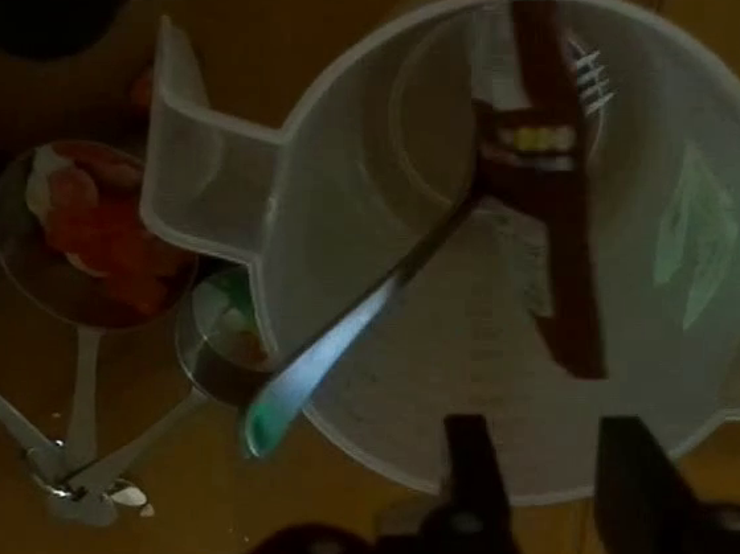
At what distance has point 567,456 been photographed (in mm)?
264

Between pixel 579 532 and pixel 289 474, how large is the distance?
126mm

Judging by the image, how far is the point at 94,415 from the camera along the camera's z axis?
0.38 metres

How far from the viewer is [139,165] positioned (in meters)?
0.33

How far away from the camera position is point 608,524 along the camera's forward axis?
0.16 metres

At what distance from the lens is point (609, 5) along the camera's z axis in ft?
0.64

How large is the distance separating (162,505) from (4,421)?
0.250 feet

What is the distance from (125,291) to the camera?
0.35 metres

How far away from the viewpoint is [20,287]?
0.34 metres

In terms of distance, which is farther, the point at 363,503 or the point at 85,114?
the point at 363,503

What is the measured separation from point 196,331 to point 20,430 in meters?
0.09

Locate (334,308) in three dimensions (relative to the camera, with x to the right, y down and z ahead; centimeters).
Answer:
(-1.0, 0.9, 25.9)

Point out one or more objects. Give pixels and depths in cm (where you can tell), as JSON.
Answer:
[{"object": "translucent jar", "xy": [432, 352], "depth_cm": 28.4}, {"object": "dark red packet", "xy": [572, 284]}, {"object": "metal fork", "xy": [313, 377]}]

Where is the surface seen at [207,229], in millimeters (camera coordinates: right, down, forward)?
(-38, -11, 227)

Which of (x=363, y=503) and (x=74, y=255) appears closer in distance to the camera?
(x=74, y=255)

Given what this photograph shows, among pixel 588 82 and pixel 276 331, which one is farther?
pixel 588 82

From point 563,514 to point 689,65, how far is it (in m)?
0.24

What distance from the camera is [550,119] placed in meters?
0.26
